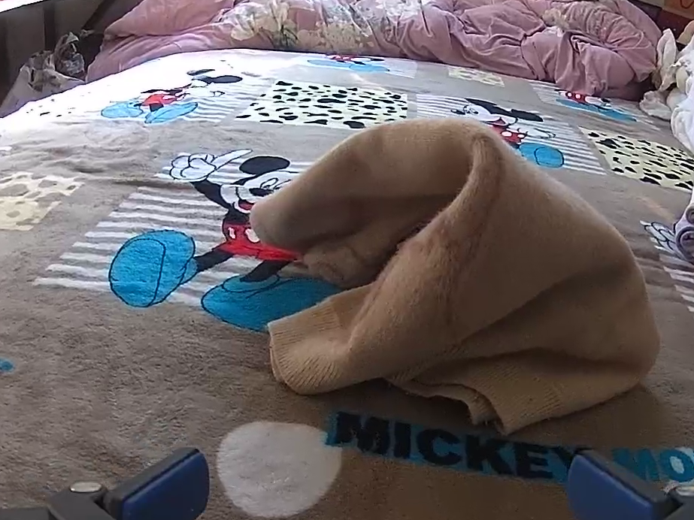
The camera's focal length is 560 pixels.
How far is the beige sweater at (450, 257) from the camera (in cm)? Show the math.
Actual size: about 17.8 cm
Endpoints: (431, 119), (474, 421)
Size in pixels = sqrt((474 - 431)^2 + (421 - 119)^2) = 305 px
Depth = focal length * actual size / size in pixels = 560 * 17.8 / 305 = 32.7 cm
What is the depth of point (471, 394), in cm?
33.7
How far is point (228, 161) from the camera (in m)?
0.65
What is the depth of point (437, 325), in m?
0.30
